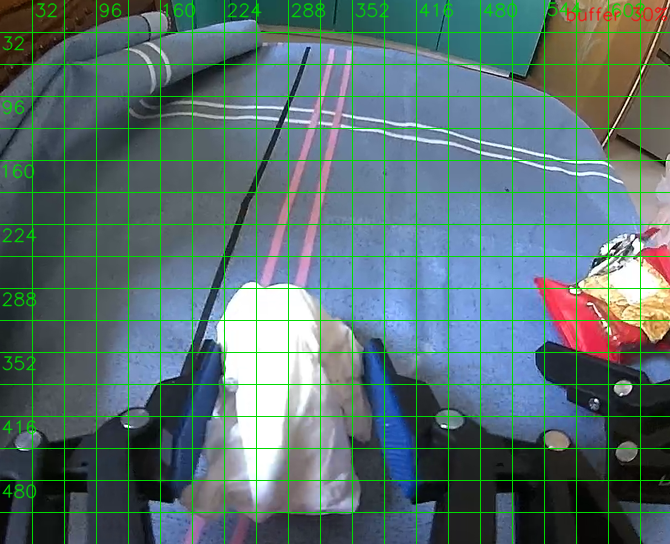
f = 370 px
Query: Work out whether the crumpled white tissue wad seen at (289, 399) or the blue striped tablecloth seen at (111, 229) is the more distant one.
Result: When the crumpled white tissue wad seen at (289, 399) and the blue striped tablecloth seen at (111, 229) are compared by camera distance, the farther is the blue striped tablecloth.
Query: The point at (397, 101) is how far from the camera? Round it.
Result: The z-distance from the camera to the point at (397, 101) is 10 inches.
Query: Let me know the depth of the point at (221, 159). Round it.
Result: Looking through the camera, the point at (221, 159) is about 8 inches away.
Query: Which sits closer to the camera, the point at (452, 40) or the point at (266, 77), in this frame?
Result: Looking at the point at (452, 40) and the point at (266, 77), the camera sits closer to the point at (266, 77).
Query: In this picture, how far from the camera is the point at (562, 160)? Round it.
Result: Along the camera's viewing axis, the point at (562, 160) is 9 inches out.
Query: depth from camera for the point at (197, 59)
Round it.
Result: Seen from the camera, the point at (197, 59) lies at a depth of 9 inches.
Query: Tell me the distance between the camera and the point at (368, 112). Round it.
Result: The camera is separated from the point at (368, 112) by 9 inches.
